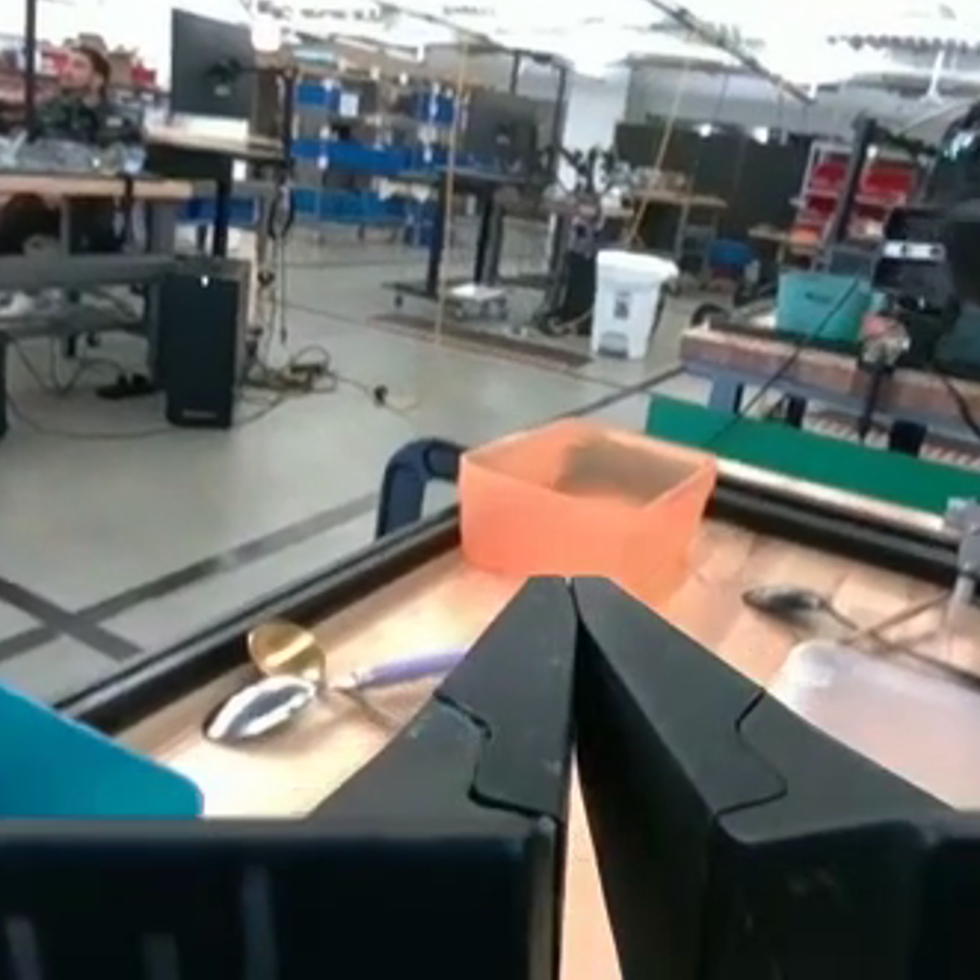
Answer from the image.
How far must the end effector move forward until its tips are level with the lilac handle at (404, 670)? 0.317 m
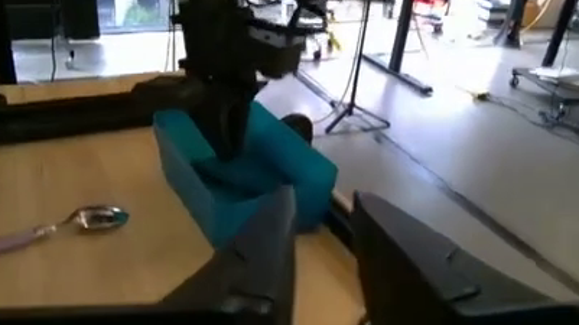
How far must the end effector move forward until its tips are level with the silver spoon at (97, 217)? 0.288 m
